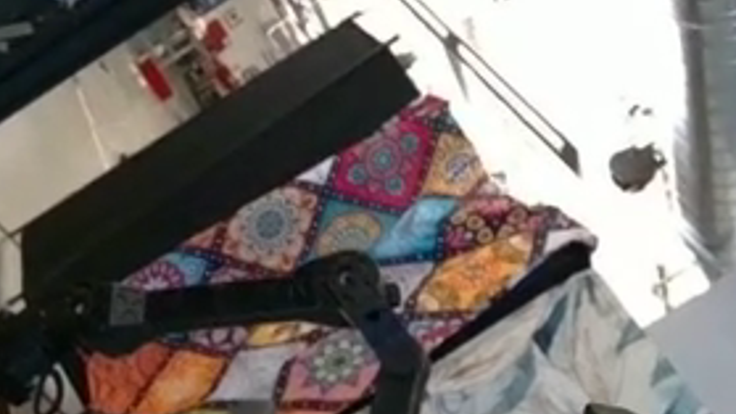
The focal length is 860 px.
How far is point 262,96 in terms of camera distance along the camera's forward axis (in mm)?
3216

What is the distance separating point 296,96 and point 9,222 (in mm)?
1439

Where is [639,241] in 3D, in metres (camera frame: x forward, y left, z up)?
(3.946, -1.252, -0.162)

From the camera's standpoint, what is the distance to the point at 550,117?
4493mm

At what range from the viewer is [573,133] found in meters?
4.424

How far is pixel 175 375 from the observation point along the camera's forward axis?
8.581ft

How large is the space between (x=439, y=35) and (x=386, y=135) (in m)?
1.861

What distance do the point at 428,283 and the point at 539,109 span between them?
87.12 inches

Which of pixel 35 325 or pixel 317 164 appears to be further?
pixel 317 164

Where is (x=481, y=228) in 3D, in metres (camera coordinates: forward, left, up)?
(2.643, -0.349, -0.069)

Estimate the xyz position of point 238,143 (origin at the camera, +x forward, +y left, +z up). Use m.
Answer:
(3.031, 0.452, 0.216)

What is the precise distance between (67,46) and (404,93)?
2505 millimetres

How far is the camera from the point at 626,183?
13.742 ft

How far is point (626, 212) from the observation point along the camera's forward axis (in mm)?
4079

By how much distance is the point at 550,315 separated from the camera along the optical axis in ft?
7.638

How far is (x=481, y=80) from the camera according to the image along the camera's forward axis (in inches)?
185.42

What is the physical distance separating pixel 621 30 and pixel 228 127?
1.903 m

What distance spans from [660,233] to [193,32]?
267.4 centimetres

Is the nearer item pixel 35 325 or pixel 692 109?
pixel 35 325

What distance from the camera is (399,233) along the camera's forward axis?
281.0 centimetres
